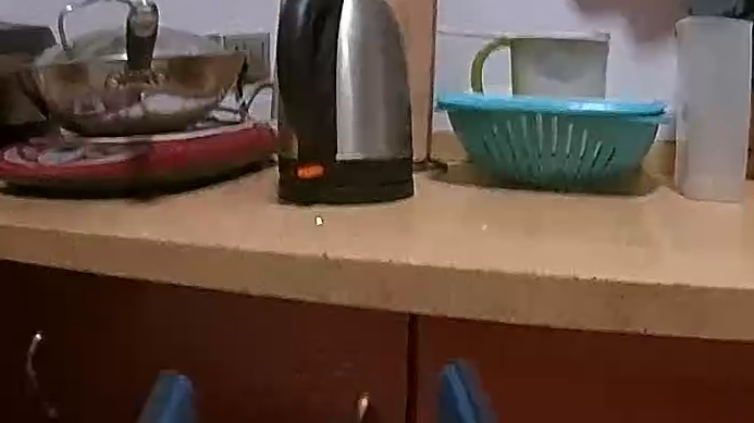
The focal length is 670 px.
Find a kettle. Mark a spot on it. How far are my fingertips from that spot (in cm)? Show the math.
Where the fingertips would meet: pixel (317, 405), depth ≈ 12.9 cm
Kettle: pixel (341, 44), depth ≈ 64.2 cm
Ahead = object depth - fingertip depth = 64.2 - 12.9 = 51.3 cm
Right of the fingertips ≈ 2.7 cm
Down from the fingertips ≈ -21.1 cm
Total distance = √(ahead² + right² + down²) = √(51.3² + 2.7² + (-21.1)²) = 55.5 cm
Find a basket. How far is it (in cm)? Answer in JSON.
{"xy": [534, 141], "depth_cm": 71.2}
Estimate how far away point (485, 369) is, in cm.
48.4
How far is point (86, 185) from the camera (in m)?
0.73
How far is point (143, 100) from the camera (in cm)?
79.8
